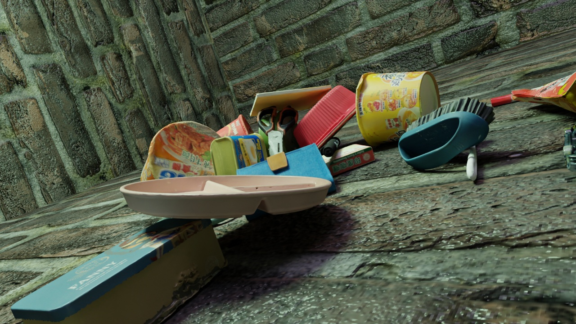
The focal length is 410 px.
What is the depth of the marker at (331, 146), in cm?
69.6
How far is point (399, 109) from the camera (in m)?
0.674
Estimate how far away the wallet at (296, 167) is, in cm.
59.8
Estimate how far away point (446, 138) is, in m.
0.485
